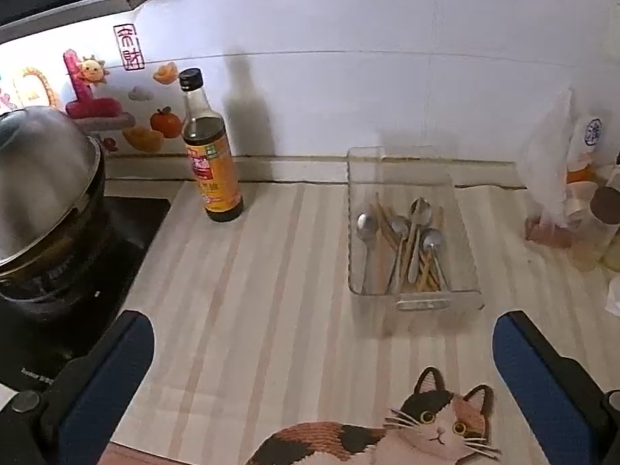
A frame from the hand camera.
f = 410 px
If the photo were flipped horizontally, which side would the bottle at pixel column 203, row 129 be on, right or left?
Right
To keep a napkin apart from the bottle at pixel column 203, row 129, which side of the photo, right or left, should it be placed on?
Right
